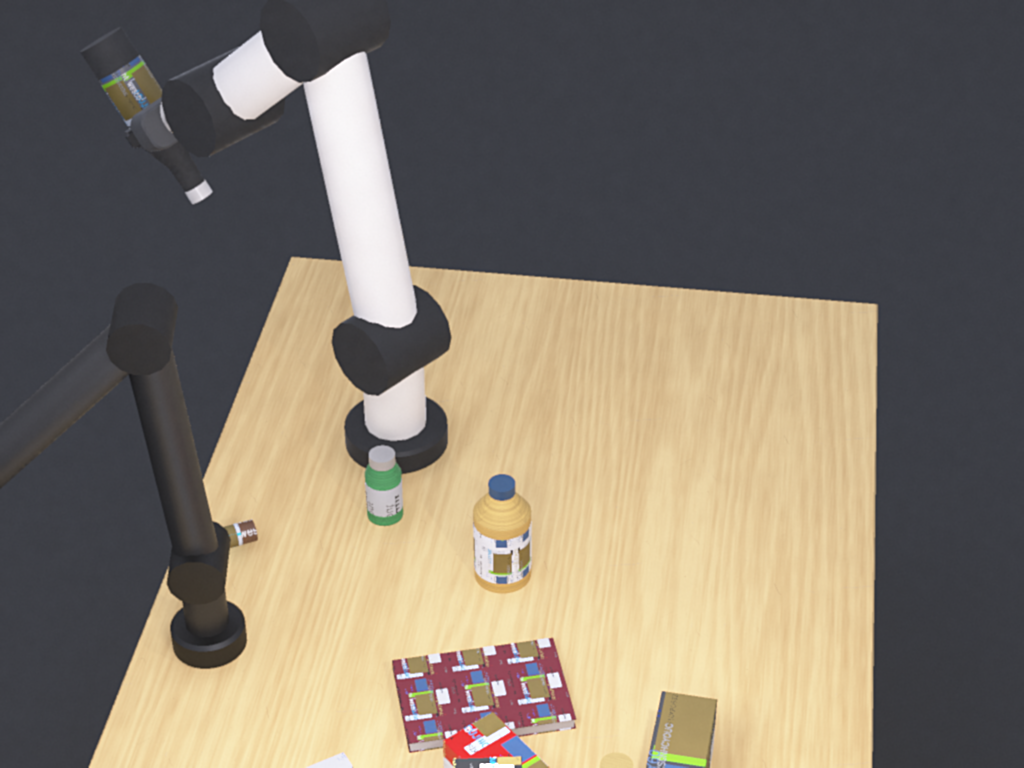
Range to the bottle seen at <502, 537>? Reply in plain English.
The bottle seen at <502, 537> is at a depth of 7.4 ft.
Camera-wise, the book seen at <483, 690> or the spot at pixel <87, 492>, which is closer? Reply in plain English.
Between the book seen at <483, 690> and the spot at pixel <87, 492>, the one closer to the camera is the book seen at <483, 690>.
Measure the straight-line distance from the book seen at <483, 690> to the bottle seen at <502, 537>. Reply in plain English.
As the crow flies, the book seen at <483, 690> to the bottle seen at <502, 537> is 0.6 ft.
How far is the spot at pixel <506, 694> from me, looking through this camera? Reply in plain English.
From the lens, the spot at pixel <506, 694> is about 7.1 ft away.
